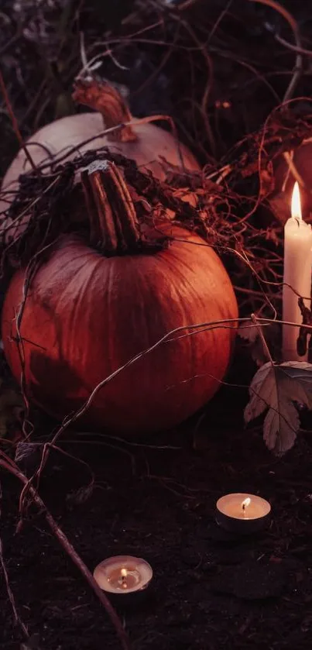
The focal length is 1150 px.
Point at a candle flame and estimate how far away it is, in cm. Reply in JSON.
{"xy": [296, 203], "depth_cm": 93.8}
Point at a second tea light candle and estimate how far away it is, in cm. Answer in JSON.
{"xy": [242, 513], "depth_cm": 81.8}
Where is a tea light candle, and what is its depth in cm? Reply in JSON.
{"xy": [123, 575], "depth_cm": 75.3}
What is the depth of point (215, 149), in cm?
118.0
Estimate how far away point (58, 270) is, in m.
0.913
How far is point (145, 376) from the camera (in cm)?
89.1
